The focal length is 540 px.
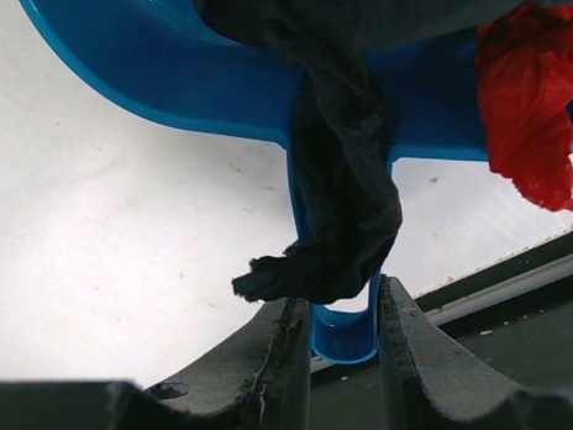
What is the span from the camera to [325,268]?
0.109m

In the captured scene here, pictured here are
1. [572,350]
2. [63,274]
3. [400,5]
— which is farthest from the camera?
[63,274]

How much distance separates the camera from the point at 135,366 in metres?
0.294

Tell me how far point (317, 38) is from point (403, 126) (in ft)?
0.091

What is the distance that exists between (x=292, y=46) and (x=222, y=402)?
2.22 inches

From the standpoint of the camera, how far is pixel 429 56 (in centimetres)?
11.2

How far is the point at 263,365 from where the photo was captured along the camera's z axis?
0.277ft

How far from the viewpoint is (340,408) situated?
289 millimetres

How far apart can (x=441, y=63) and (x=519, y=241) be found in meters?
0.071

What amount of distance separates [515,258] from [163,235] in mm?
121

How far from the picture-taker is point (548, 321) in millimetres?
188

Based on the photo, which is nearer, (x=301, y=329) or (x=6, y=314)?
(x=301, y=329)

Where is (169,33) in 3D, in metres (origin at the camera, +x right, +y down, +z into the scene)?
(-0.025, -0.040, 0.123)

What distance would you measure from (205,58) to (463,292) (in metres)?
0.124

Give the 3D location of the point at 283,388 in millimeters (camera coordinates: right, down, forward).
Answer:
(0, 29, 88)

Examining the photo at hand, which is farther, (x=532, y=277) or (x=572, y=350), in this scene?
(x=572, y=350)

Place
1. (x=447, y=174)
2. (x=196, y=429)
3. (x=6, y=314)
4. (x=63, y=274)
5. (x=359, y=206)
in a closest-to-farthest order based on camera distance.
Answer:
1. (x=196, y=429)
2. (x=359, y=206)
3. (x=447, y=174)
4. (x=63, y=274)
5. (x=6, y=314)

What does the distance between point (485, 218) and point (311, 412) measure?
19.2 centimetres

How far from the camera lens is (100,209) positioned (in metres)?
0.191

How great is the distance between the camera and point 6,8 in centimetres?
13.6

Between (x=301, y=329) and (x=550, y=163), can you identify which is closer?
(x=550, y=163)

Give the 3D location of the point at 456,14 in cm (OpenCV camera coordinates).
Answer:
(2.5, -2.9, 7.6)

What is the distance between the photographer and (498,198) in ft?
0.471
